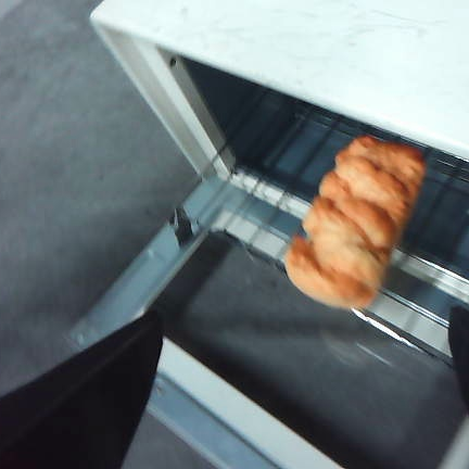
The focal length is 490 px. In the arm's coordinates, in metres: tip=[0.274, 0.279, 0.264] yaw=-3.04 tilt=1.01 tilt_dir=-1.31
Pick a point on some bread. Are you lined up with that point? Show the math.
Bread: pixel (357, 216)
Going straight down, the gripper lands at: (392, 464)
Offset right in the image ~ 0.002 m
Offset up in the image ~ 0.102 m
Image right, in the arm's axes = (cos(yaw), sin(yaw)) = (cos(-3.04), sin(-3.04)) = (-0.995, -0.101)
Image up, in the arm's axes = (-sin(yaw), cos(yaw)) = (0.101, -0.995)
Move = offset right * image right + offset up * image up = 0.002 * (-0.995, -0.101) + 0.102 * (0.101, -0.995) = (0.008, -0.102) m
New position = tip + move = (0.274, 0.279) + (0.008, -0.102) = (0.282, 0.177) m
Distance to move = sqrt(0.008**2 + (-0.102)**2) = 0.102 m
Lined up (within 0.02 m)? 0.102 >= 0.02, so no
